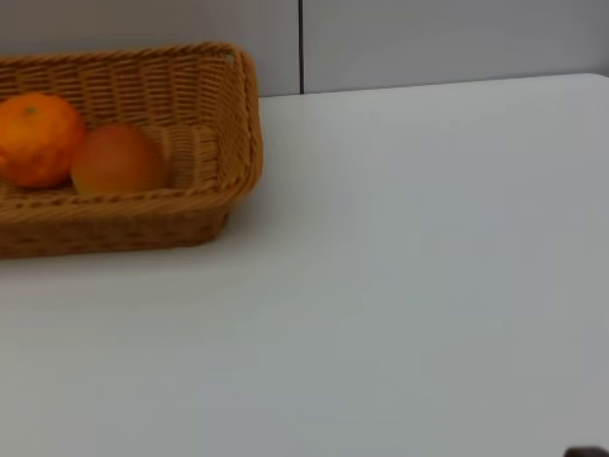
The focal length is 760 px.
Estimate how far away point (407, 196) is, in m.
0.575
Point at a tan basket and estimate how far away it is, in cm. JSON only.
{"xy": [205, 131], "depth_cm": 63.0}
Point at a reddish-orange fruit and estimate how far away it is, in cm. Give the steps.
Position in the image: (34, 133)
Edges: (14, 182), (49, 95)
Size in the image = √((49 − 14)² + (182 − 95)²) = 94 px
Physical size ≈ 7.0 cm
Distance from the camera = focal length × physical size / size in the image = 760 × 7.0 / 94 = 56.6 cm
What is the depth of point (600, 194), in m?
0.561
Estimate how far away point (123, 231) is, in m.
0.521
